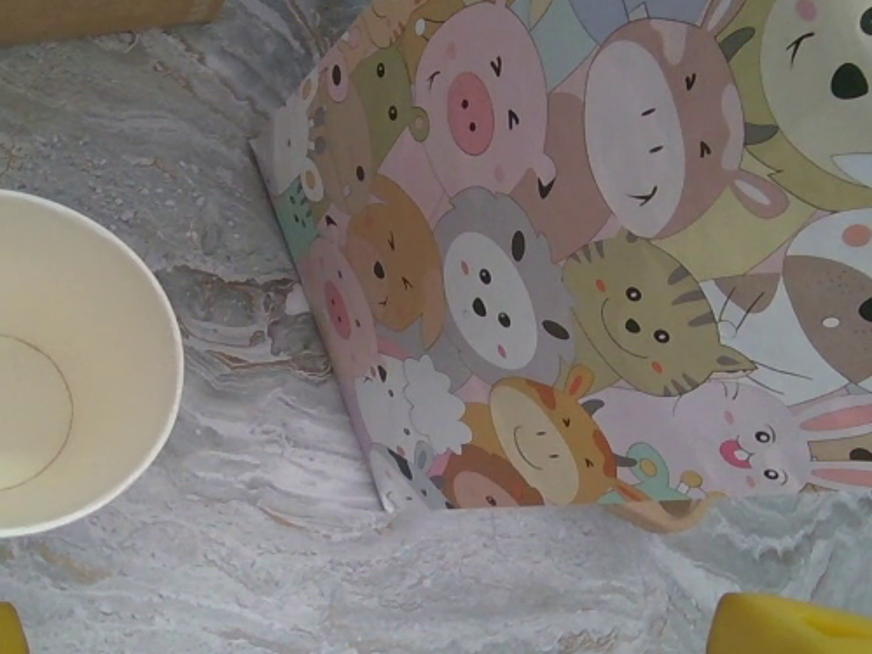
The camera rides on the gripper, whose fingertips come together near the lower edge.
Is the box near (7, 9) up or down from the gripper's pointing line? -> Shift up.
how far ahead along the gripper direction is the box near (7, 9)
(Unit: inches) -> Looks like 9.6 in.
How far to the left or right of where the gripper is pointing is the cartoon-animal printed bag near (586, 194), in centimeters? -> Something like 6.3 cm to the right.
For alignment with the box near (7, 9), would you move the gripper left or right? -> Left, no doubt.
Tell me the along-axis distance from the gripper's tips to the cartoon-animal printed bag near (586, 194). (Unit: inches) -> Approximately 5.0 in.
